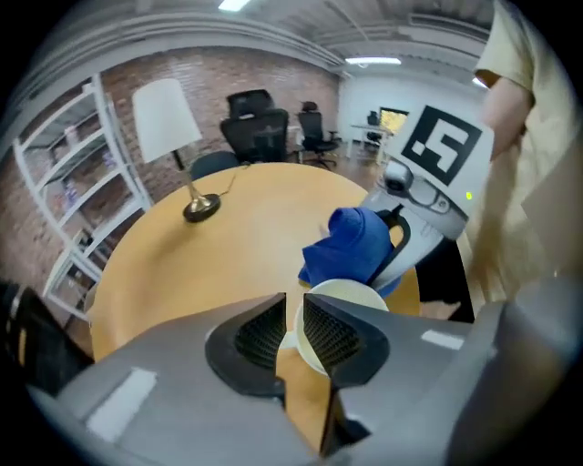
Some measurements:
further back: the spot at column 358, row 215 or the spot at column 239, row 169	spot at column 239, row 169
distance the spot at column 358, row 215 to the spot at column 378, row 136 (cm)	453.8
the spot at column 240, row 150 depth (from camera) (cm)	97.0
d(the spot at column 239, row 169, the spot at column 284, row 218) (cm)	49.3
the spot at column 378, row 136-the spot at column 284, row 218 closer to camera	spot at column 284, row 218
